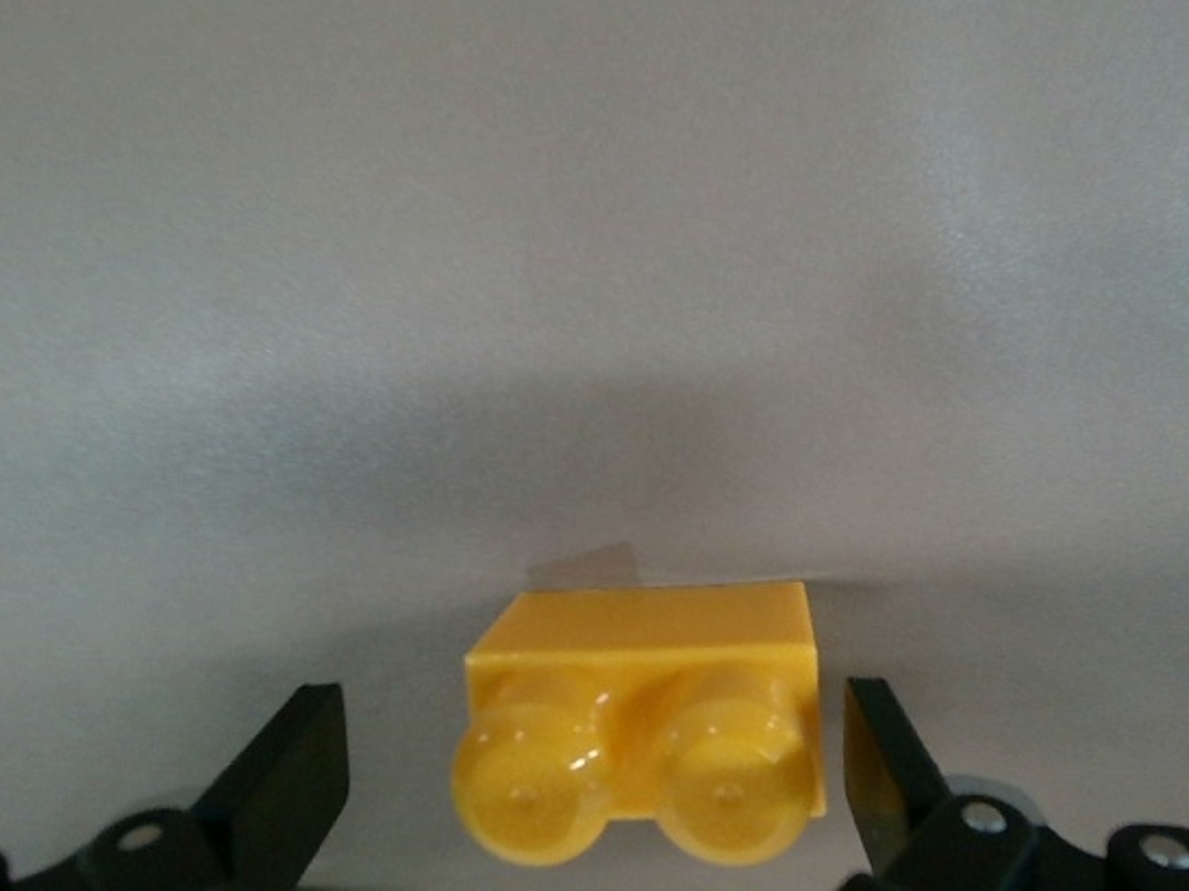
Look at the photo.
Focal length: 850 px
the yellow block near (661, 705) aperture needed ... 5.8 centimeters
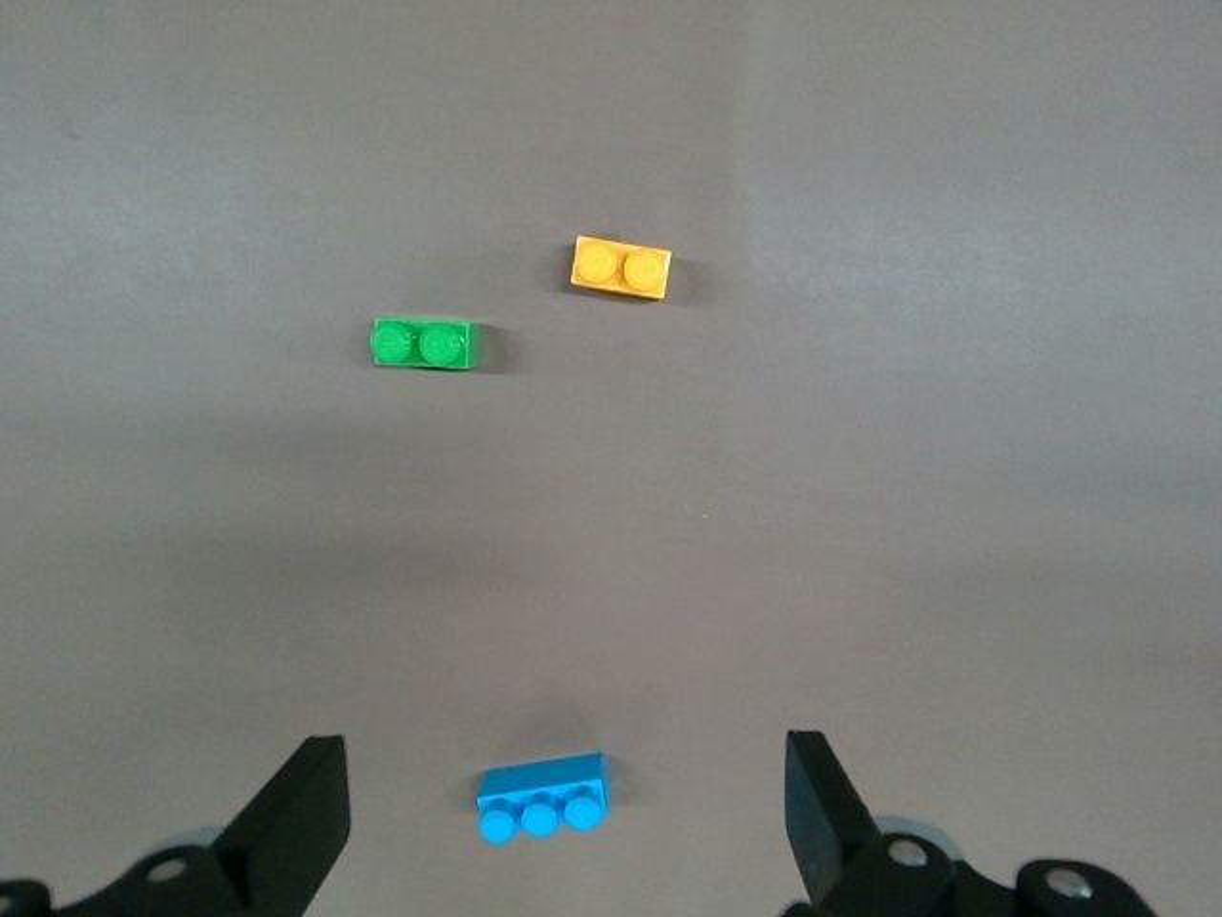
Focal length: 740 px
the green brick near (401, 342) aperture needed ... 3.1 centimeters
